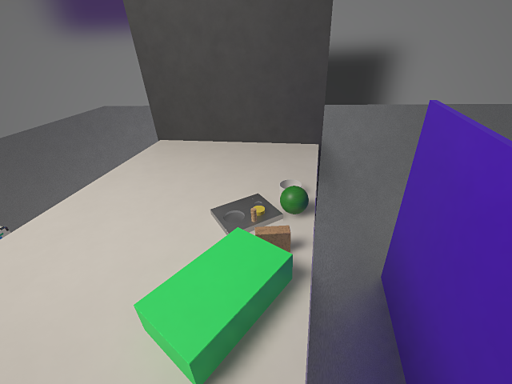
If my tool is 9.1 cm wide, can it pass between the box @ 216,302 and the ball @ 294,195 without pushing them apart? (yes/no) Yes
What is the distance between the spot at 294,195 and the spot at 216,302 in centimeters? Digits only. 29.9
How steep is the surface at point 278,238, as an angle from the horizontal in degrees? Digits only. 89
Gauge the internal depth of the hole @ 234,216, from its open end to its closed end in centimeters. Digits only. 0.6
